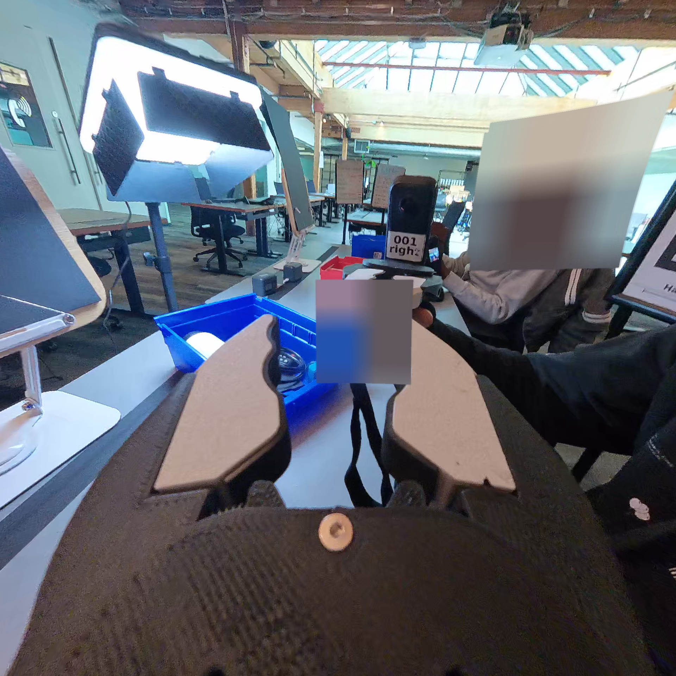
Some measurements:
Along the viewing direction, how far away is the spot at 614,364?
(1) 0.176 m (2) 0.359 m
(2)
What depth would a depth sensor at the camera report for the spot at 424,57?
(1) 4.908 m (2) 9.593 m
(1)
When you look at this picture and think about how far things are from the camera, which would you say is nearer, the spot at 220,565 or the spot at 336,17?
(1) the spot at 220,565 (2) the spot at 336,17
(1)
